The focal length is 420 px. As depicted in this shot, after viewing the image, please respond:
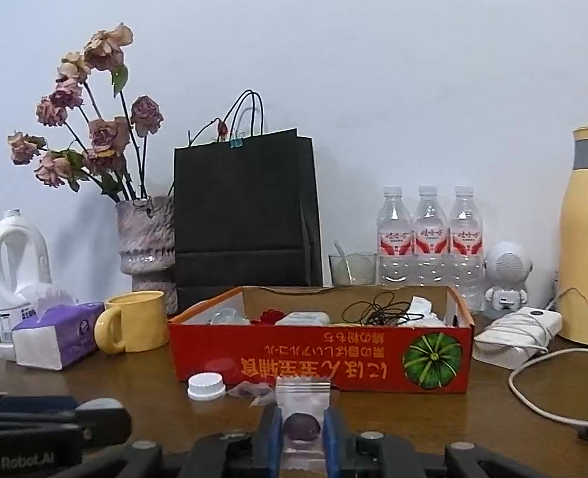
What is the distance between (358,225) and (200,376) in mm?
448

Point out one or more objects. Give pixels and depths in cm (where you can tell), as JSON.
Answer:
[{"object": "small clear zip bag", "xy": [303, 407]}, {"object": "box", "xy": [321, 356], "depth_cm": 40.4}]

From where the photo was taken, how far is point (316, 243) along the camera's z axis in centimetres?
76.2

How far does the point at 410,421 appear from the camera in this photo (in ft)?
1.080

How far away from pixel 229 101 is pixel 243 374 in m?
0.594

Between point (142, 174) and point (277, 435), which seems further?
point (142, 174)

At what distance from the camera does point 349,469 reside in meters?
0.083

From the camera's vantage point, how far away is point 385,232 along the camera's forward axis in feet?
2.322

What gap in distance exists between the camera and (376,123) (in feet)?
2.457

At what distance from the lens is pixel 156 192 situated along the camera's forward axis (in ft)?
2.935

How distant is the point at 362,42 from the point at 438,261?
44.0 cm

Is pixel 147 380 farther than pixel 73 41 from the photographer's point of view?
No

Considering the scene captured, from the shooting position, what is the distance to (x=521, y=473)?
0.217 ft

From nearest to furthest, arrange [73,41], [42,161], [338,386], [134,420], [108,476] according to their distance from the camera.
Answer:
[108,476] < [134,420] < [338,386] < [42,161] < [73,41]

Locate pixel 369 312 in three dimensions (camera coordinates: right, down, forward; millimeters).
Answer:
(113, 109, 611)

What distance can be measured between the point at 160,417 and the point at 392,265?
1.556 feet

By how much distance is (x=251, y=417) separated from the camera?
361 mm

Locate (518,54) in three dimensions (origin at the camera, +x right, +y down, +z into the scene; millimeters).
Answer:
(413, -371, 656)
